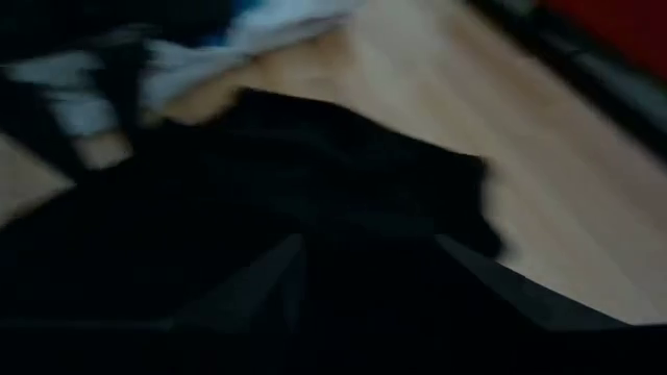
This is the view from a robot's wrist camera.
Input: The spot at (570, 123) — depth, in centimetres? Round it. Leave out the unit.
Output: 34
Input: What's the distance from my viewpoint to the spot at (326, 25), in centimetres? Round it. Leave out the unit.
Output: 37
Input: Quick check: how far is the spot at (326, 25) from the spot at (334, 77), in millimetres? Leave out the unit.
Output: 76
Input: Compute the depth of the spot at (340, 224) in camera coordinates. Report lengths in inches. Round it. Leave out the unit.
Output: 10
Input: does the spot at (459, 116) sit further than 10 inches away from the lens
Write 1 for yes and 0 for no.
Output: 1
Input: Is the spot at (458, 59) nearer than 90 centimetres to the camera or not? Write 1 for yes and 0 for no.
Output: 1
